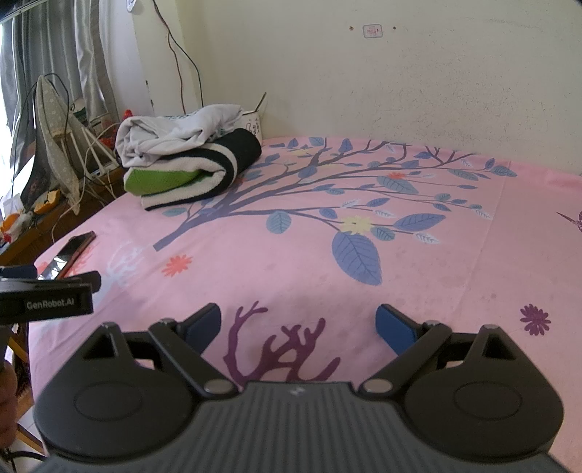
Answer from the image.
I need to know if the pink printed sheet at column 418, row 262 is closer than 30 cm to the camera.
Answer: yes
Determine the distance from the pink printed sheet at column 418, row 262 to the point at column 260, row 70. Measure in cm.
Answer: ~53.2 cm
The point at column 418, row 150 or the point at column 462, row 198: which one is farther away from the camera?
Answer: The point at column 418, row 150 lies farther out.
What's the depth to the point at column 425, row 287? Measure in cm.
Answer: I'd estimate 17.0 cm.
